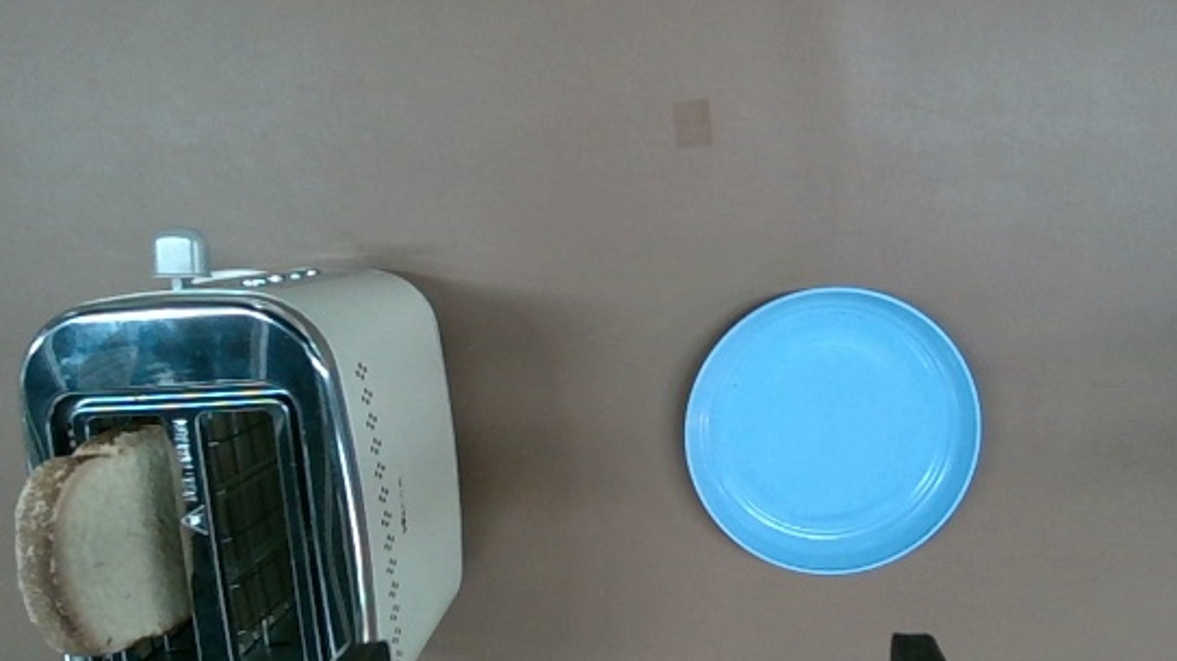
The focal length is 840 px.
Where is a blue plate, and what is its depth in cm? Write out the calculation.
Location: (835, 419)
Endpoints: (686, 431), (980, 431)
Size in pixels = 980 - 686 = 294 px
Physical size ~ 19.9 cm
Distance from the camera = focal length * physical size / size in pixels = 840 * 19.9 / 294 = 56.9 cm
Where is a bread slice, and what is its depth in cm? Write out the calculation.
Location: (98, 532)
Endpoints: (90, 441), (113, 650)
Size in pixels = sqrt((113 - 90)**2 + (650 - 441)**2) = 210 px
Physical size ~ 9.6 cm
Distance from the camera = focal length * physical size / size in pixels = 840 * 9.6 / 210 = 38.4 cm
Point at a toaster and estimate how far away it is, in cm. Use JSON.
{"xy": [295, 386], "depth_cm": 39.0}
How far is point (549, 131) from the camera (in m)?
0.548
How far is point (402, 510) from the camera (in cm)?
45.6
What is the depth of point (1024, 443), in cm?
58.6
